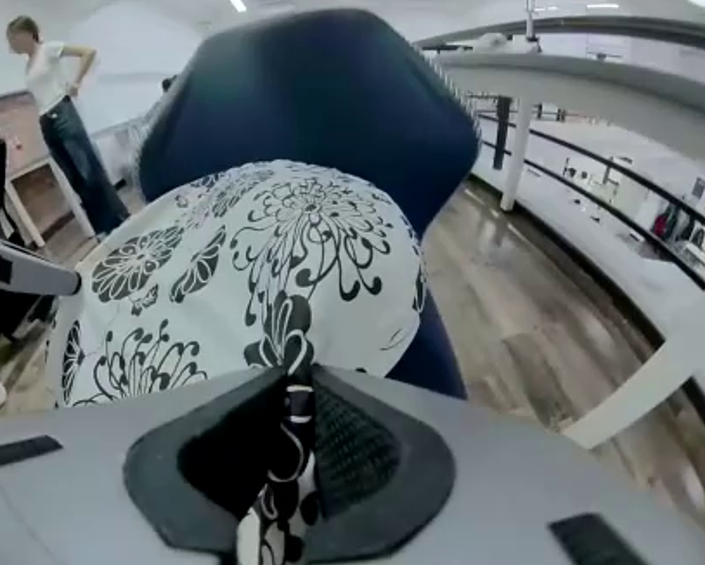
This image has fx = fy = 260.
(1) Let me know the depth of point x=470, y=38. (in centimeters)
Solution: 130.2
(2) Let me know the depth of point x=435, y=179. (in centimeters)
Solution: 34.0
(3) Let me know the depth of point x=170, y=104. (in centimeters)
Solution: 25.0
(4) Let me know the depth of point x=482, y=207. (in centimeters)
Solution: 146.2
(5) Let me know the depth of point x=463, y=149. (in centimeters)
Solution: 30.4
